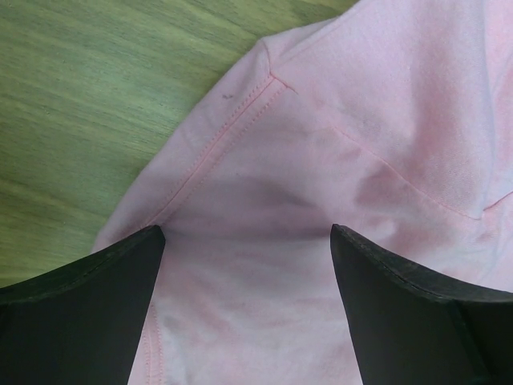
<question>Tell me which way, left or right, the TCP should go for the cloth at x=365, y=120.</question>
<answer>Right, judging by the image.</answer>
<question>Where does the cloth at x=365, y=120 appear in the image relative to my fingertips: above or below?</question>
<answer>The cloth at x=365, y=120 appears above the fingertips in the image.</answer>
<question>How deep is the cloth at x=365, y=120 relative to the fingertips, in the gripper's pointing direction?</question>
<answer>About 37 millimeters.</answer>
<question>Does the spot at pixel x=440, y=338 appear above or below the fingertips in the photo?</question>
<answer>The spot at pixel x=440, y=338 appears below the fingertips in the photo.</answer>
